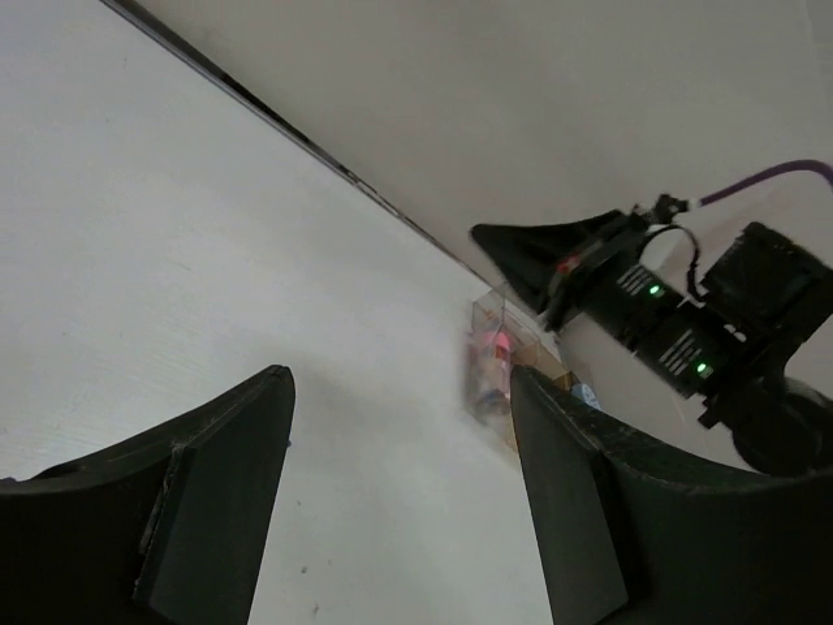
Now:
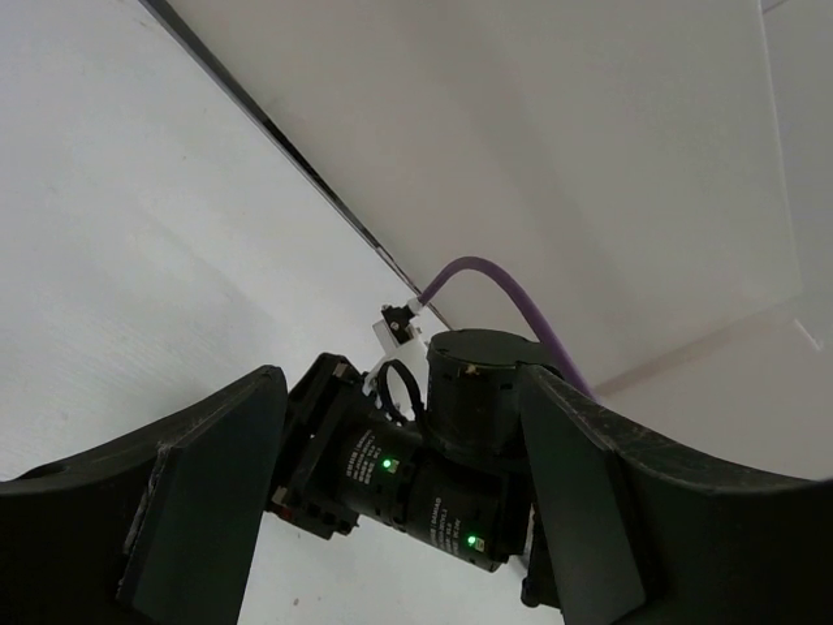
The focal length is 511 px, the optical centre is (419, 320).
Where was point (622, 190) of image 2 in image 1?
[616, 70]
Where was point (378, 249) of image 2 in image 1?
[358, 184]
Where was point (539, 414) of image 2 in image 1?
on the gripper
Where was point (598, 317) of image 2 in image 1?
hidden
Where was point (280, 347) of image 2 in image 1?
[253, 310]
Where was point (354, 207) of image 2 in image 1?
[323, 143]
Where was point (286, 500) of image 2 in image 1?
moved
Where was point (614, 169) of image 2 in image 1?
[604, 47]
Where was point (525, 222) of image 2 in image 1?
[511, 126]
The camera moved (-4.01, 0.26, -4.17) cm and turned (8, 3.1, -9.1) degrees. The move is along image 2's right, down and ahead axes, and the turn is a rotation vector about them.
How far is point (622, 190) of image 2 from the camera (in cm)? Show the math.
Same point in image 1: (616, 70)
Lens distortion: small
Without the rotation = (616, 70) rotated by (-8, -3.1, 9.1) degrees = (605, 186)
Disparity in x = 605 - 622 = -17 px
Pixels from centre = 605 - 419 = 186 px
Depth = (focal length × move right - pixels from centre × move ahead) / disparity = (511 × (-4.01) - 186 × (-4.17)) / (-17) = (-2049.11 - (-775.62)) / (-17) = -1273.49 / (-17) = 74.9 cm
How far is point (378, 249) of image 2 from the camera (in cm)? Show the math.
Same point in image 1: (358, 184)
Lens distortion: small
Without the rotation = (358, 184) rotated by (-8, -3.1, 9.1) degrees = (348, 247)
Disparity in x = 348 - 378 = -30 px
Pixels from centre = 348 - 419 = -71 px
Depth = (focal length × move right - pixels from centre × move ahead) / disparity = (511 × (-4.01) - (-71) × (-4.17)) / (-30) = (-2049.11 - 296.07) / (-30) = -2345.18 / (-30) = 78.2 cm
